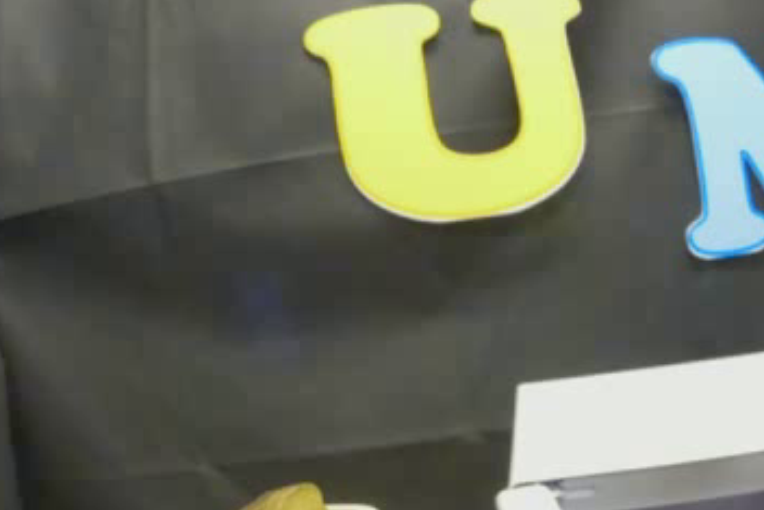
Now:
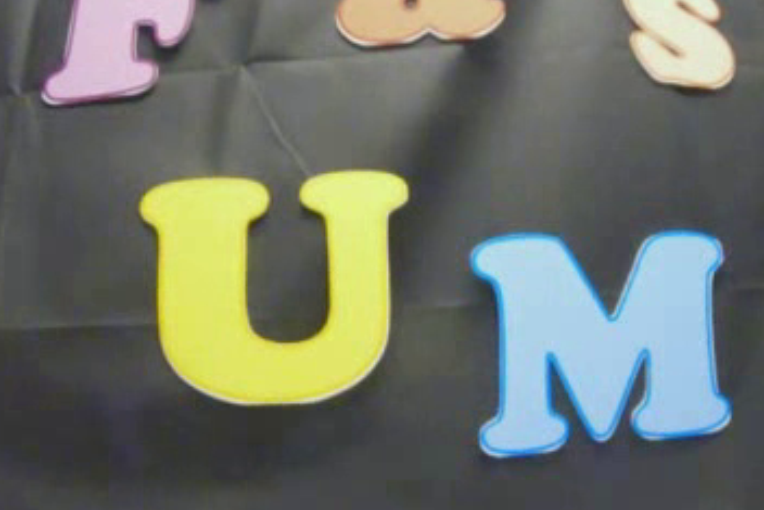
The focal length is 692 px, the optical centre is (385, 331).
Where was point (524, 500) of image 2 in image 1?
[737, 303]
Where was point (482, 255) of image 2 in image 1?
[662, 58]
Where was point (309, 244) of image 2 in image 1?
[488, 58]
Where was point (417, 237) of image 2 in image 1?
[592, 49]
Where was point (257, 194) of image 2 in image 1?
[426, 16]
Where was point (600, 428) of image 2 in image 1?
out of view
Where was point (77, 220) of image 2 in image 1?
[234, 66]
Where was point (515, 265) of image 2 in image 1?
[696, 66]
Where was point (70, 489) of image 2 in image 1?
[266, 339]
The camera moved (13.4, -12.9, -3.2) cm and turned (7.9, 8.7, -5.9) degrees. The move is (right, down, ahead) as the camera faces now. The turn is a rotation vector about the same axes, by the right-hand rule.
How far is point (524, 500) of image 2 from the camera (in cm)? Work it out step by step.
Match in image 1: (737, 303)
Lens distortion: too large to triangulate
Depth ≈ 85.5 cm
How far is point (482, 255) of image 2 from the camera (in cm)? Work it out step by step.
Match in image 1: (662, 58)
Lens distortion: too large to triangulate
Depth ≈ 89.8 cm
